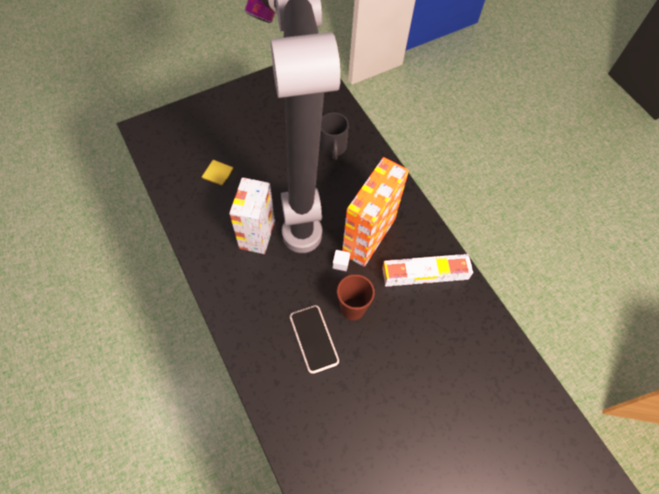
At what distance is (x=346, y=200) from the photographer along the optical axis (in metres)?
1.333

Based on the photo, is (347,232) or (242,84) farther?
(242,84)

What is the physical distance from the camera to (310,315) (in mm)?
1186

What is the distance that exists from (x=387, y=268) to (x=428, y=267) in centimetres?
9.2

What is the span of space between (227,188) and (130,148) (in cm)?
29.1

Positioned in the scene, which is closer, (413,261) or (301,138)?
(301,138)

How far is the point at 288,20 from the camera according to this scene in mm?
820

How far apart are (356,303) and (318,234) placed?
0.185 meters

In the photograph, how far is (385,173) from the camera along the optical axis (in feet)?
3.659

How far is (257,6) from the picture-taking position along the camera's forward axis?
115.8 centimetres

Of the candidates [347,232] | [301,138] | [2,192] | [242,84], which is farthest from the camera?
[2,192]

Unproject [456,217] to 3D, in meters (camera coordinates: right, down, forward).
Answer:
(0.571, -0.132, 2.399)

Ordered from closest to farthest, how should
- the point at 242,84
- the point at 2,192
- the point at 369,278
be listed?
the point at 369,278 → the point at 242,84 → the point at 2,192

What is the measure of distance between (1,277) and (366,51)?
1928 mm

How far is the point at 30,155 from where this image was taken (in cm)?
248.7

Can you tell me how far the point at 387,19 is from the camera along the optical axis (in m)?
2.467

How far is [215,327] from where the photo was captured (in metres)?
1.176

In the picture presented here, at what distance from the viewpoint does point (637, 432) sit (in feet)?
6.574

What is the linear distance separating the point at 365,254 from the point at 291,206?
209 millimetres

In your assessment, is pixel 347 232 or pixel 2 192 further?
pixel 2 192

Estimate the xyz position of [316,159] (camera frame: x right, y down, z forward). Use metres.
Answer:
(-0.022, -0.150, 0.907)

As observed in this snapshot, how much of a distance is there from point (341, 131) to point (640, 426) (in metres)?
1.620

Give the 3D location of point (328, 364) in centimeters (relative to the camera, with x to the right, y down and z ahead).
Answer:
(-0.2, 25.1, 113.8)
